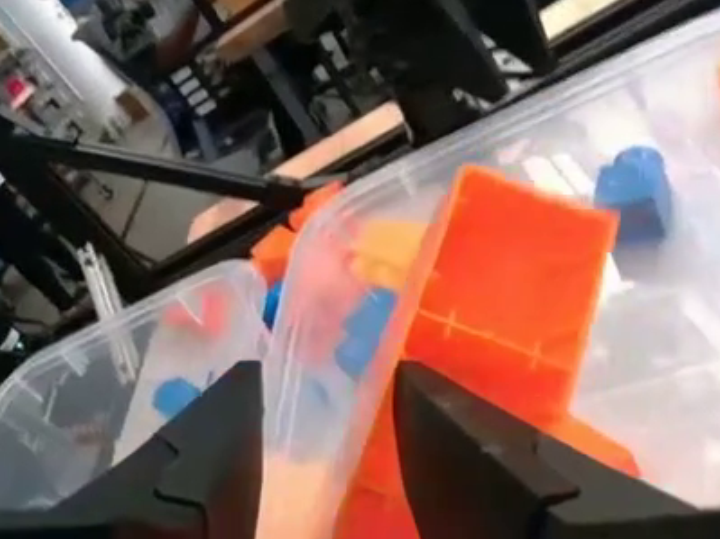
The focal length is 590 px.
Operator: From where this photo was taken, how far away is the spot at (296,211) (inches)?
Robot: 22.0 in
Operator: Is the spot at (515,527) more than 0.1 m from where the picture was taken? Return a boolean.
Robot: false
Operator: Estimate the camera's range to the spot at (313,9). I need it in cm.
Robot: 26.5 cm
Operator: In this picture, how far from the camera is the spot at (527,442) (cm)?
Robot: 7.3 cm
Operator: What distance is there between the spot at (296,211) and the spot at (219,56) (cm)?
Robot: 141.6 cm
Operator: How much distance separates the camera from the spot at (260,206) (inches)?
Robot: 24.7 in
